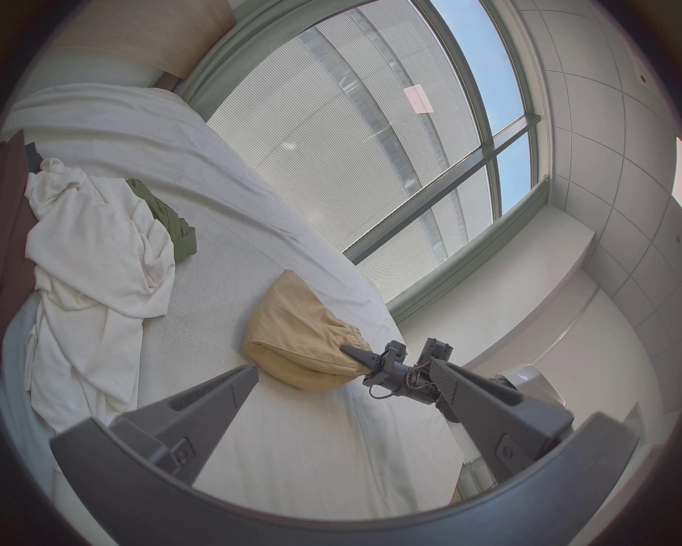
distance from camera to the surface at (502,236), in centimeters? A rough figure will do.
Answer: Around 161cm
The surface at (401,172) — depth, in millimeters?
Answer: Around 1226mm
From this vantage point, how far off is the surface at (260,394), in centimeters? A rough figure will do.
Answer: Around 21cm
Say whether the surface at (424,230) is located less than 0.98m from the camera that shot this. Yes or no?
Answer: No
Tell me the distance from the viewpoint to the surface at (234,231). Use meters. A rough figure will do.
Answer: Around 0.39m
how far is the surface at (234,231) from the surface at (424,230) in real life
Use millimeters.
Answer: Around 1490mm
